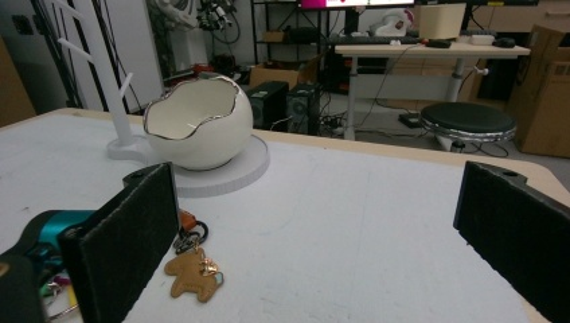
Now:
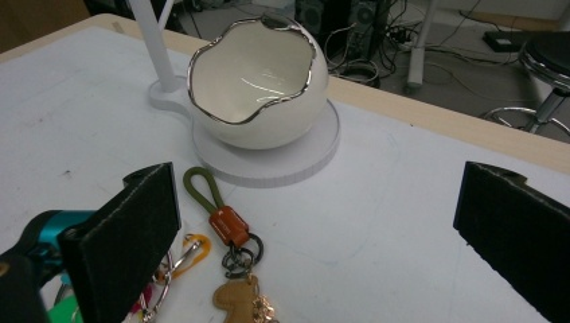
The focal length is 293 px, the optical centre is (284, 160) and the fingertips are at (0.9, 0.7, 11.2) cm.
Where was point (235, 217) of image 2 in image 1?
[184, 211]
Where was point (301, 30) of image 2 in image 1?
[227, 79]
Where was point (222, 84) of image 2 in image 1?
[171, 126]
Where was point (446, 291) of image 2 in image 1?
[355, 237]
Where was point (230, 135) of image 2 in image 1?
[178, 154]
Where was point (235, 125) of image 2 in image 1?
[182, 141]
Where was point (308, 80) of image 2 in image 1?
[235, 105]
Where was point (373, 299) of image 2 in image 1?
[299, 249]
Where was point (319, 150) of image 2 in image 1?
[252, 165]
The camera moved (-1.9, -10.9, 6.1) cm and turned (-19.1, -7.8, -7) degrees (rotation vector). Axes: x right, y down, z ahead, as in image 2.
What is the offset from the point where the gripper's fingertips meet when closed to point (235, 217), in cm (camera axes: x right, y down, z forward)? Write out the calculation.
Match in image 1: (184, 211)
Lens distortion: small
Corrected for the turn = (184, 211) rotated by (19.1, 7.8, 7) degrees = (227, 103)
Disparity in y = 103 - 217 = -114 px
Pixels from centre = 103 - 160 = -57 px
Depth = (focal length * move down - pixels from centre * move ahead) / disparity = (293 * (-10.9) - (-57) * 6.1) / (-114) = (-3193.7 - (-347.7)) / (-114) = -2846 / (-114) = 25.0 cm
Right of the camera = (x - centre x) * depth / focal length = (235 - 284) * 25.0 / 293 = -4.2 cm
Down from the camera = (y - centre y) * depth / focal length = (217 - 160) * 25.0 / 293 = 4.9 cm
Offset = (right, down, depth) - fingertips = (-4.2, 4.9, 25.0) - (0.9, 0.7, 11.2) = (-5.1, 4.2, 13.8) cm
Between the fingers? no
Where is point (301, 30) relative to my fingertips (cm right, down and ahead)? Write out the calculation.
Match in image 1: (227, 79)
Lens distortion: small
Corrected for the turn = (227, 79) rotated by (19.1, 7.8, 7) degrees = (280, -44)
Disparity in y = -44 - 30 = -74 px
Pixels from centre = -44 - 160 = -204 px
Depth = (focal length * move down - pixels from centre * move ahead) / disparity = (293 * (-10.9) - (-204) * 6.1) / (-74) = (-3193.7 - (-1244.4)) / (-74) = -1949.3 / (-74) = 26.3 cm
Right of the camera = (x - centre x) * depth / focal length = (301 - 284) * 26.3 / 293 = 1.5 cm
Down from the camera = (y - centre y) * depth / focal length = (30 - 160) * 26.3 / 293 = -11.7 cm
Offset = (right, down, depth) - fingertips = (1.5, -11.7, 26.3) - (0.9, 0.7, 11.2) = (0.6, -12.4, 15.1) cm
Between the fingers? no
